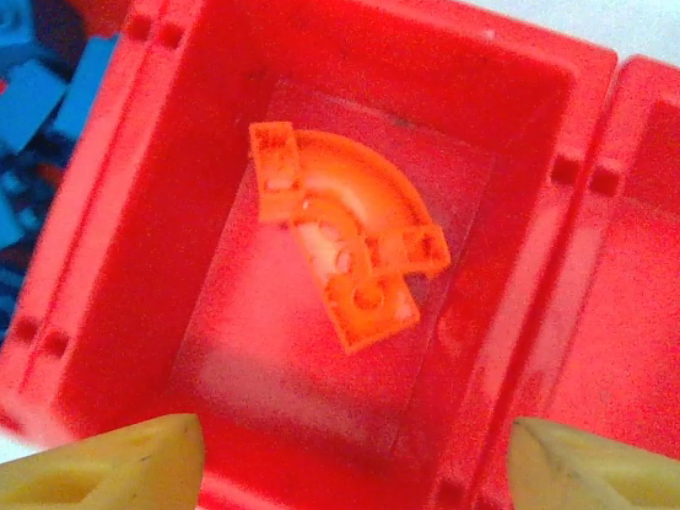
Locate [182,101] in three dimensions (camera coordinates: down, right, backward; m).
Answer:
(-0.044, -0.045, -0.140)

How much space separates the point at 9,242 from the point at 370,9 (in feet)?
0.498

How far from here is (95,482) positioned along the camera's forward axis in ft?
0.235

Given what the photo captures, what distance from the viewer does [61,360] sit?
129 mm

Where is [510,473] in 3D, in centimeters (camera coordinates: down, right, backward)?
(4.3, 3.3, -9.2)

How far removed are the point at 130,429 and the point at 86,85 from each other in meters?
0.145

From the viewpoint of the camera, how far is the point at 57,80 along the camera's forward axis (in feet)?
0.596

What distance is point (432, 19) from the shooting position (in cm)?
12.7

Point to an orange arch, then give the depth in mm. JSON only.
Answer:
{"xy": [347, 245], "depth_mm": 179}

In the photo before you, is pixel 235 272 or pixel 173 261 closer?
pixel 173 261

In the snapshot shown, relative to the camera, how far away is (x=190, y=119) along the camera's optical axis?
0.148 metres

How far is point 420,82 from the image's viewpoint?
16.1cm

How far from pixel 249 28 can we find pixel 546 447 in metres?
0.150

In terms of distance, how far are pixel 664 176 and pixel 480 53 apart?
0.082 m

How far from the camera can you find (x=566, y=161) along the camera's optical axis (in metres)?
0.124

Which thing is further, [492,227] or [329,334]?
[329,334]

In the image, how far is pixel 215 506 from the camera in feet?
0.537

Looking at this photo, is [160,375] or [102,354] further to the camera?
[160,375]
